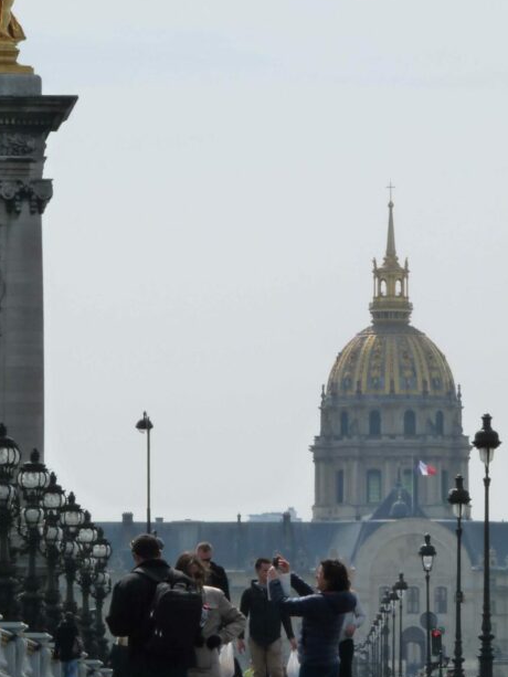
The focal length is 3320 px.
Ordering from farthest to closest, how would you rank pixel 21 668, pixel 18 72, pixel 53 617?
pixel 18 72 > pixel 53 617 > pixel 21 668

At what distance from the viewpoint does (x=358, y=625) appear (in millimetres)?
32244

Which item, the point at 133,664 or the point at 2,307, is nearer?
the point at 133,664

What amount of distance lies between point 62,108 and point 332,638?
52772 millimetres

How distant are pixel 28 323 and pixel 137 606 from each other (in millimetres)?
54598

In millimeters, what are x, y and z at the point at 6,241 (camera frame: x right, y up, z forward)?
(-5845, 2291, 78130)

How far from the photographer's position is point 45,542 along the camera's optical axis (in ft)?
212

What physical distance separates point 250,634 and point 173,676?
13827 millimetres

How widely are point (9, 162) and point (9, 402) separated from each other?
581 centimetres

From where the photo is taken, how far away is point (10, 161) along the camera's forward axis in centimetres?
7847

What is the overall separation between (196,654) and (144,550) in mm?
819

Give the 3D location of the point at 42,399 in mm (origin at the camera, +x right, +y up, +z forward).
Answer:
(-4950, -1422, 77634)

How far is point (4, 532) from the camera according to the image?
55.0 metres

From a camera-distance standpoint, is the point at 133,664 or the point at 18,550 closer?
the point at 133,664

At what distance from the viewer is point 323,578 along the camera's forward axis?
26.1m

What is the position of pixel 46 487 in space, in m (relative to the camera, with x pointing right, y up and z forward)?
(-3.92, -2.82, 62.88)

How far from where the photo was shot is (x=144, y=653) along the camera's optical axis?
23.1 m

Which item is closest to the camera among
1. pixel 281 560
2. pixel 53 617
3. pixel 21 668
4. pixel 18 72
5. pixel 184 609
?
pixel 184 609

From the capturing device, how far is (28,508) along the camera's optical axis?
193ft

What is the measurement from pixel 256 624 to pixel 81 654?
28.0 metres

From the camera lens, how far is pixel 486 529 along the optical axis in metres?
70.6

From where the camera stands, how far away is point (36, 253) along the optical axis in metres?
78.0

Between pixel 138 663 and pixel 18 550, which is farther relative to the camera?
pixel 18 550
